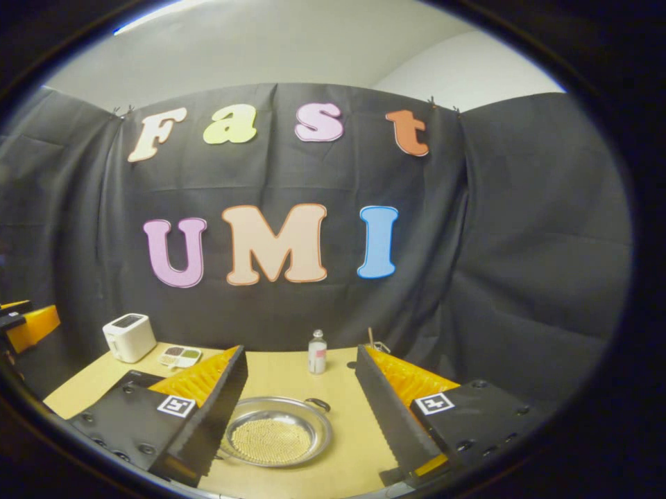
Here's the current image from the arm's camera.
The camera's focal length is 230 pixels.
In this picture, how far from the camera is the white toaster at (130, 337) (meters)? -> about 0.491 m
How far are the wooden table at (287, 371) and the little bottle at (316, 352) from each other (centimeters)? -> about 15.6 cm
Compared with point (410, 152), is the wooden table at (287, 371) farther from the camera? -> no
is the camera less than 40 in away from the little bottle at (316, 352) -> yes
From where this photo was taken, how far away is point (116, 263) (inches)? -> about 24.9 in
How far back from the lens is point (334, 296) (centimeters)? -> about 87.4 cm
